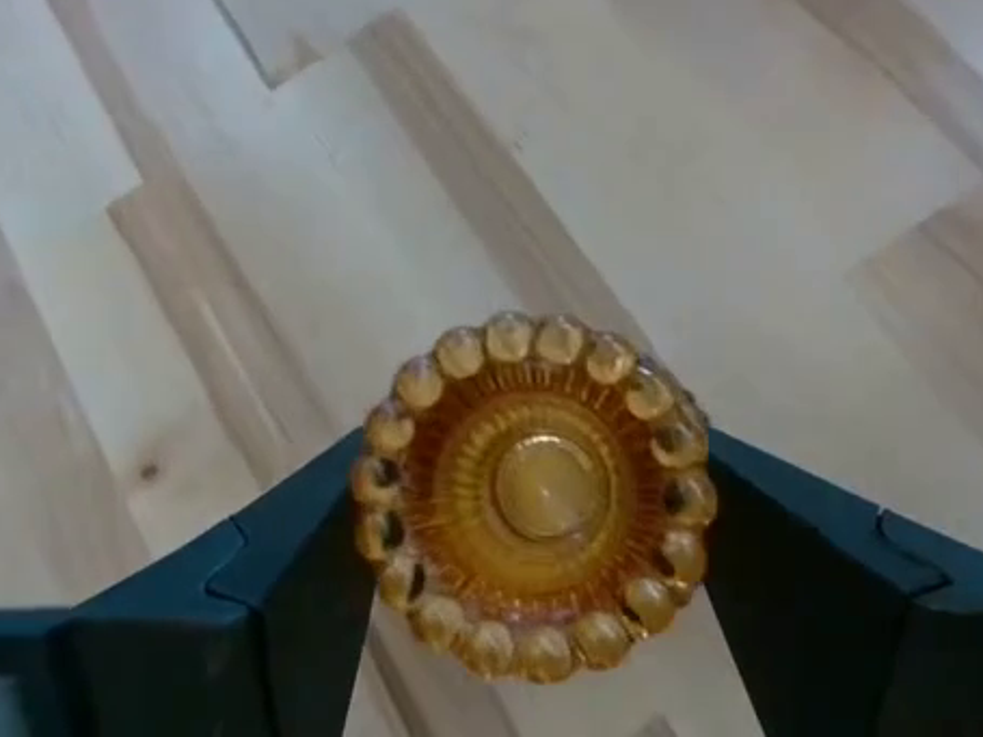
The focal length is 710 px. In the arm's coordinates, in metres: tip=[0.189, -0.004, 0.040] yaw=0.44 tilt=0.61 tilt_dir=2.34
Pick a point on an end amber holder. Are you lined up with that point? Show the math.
End amber holder: pixel (534, 489)
Spot straight below the gripper: (547, 462)
Gap right in the picture ≈ 0.000 m
Gap up in the picture ≈ -0.004 m
Picture right, in the arm's axes = (cos(yaw), sin(yaw)) = (cos(0.44), sin(0.44)) = (0.905, 0.426)
Picture up, in the arm's axes = (-sin(yaw), cos(yaw)) = (-0.426, 0.905)
Move = gap right * picture right + gap up * picture up = 0.000 * (0.905, 0.426) + (-0.004) * (-0.426, 0.905) = (0.002, -0.004) m
New position = tip + move = (0.189, -0.004) + (0.002, -0.004) = (0.191, -0.008) m
Length of the move = sqrt(0.002^2 + (-0.004)^2) = 0.004 m
Lined up (within 0.02 m)? 0.004 < 0.02, so yes
